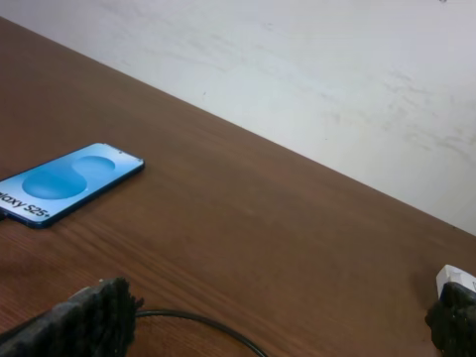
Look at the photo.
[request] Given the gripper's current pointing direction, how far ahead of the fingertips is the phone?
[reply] Roughly 0.203 metres.
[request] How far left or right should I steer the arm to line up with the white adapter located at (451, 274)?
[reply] Looks like 0.198 metres to the right.
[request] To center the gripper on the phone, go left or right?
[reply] I'm going with left.
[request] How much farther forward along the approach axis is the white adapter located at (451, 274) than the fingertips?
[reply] 0.233 metres from the fingertips.
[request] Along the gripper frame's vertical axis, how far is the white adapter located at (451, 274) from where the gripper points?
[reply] Move the gripper 0.196 metres down.
